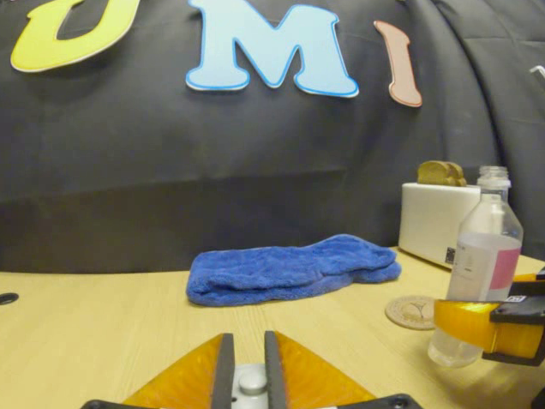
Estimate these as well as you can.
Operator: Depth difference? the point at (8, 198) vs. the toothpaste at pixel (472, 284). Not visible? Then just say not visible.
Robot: not visible
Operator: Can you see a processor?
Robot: nope
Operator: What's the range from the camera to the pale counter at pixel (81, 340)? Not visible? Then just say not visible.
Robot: The scene depth at the pale counter at pixel (81, 340) is 22.1 centimetres.
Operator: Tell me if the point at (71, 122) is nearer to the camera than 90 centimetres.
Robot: yep
